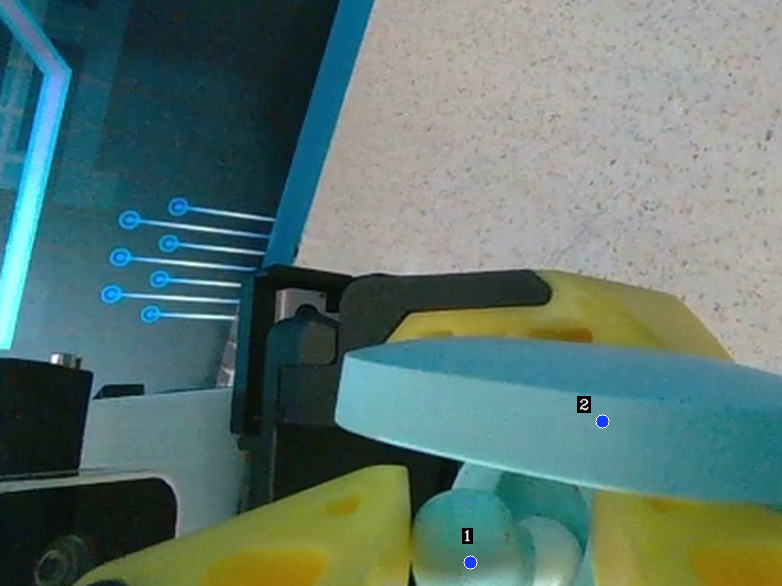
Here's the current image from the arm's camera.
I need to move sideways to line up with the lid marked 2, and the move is 0.8 cm right.
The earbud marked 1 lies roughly 0.8 cm from the fingertips.
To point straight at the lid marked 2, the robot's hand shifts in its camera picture up.
